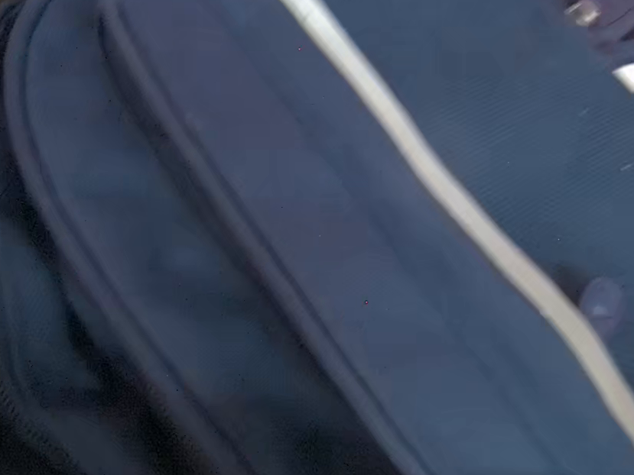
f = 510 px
The distance from the camera to pixel (225, 326) comes out to 0.124 meters.
The z-distance from the camera to pixel (522, 308) is 0.130 meters.
distance from pixel (107, 200) to pixel (164, 308) is roughly 0.030 meters
Pixel (409, 340) has a depth from the camera of 0.121 meters.
Seen from the camera, pixel (586, 251) lies at a depth of 0.155 meters.
Looking through the camera, pixel (164, 308) is about 0.123 meters away.
The range from the camera to pixel (107, 200) is 0.131 meters.
Looking through the camera, pixel (37, 94) is about 0.139 meters away.
